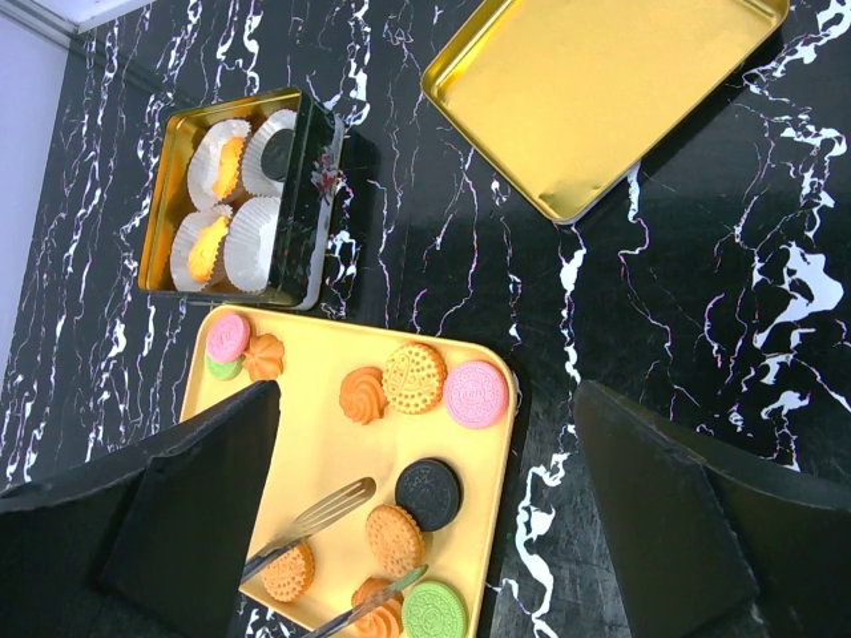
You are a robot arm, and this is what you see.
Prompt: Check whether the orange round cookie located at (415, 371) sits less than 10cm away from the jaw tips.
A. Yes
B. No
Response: B

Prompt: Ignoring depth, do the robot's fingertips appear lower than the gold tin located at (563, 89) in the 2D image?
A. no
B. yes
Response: B

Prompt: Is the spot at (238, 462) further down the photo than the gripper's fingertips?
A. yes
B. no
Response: A

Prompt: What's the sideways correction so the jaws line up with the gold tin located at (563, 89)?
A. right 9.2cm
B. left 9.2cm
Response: A

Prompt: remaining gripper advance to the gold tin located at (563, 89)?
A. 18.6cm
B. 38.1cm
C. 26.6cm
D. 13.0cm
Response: C

